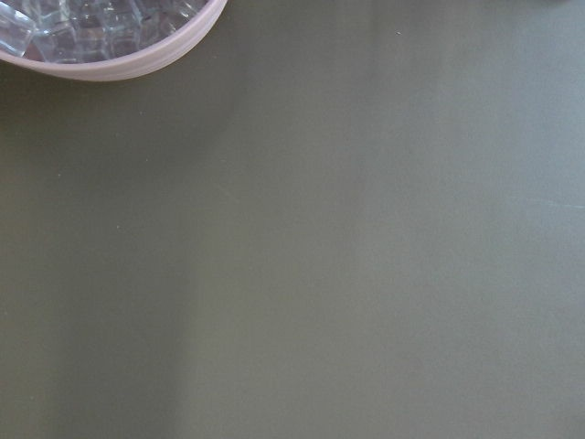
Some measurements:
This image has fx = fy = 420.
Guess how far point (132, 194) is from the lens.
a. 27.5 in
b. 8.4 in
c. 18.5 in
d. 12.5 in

d.

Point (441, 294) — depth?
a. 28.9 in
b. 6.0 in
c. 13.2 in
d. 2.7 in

c.

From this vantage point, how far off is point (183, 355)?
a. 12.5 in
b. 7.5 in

a.

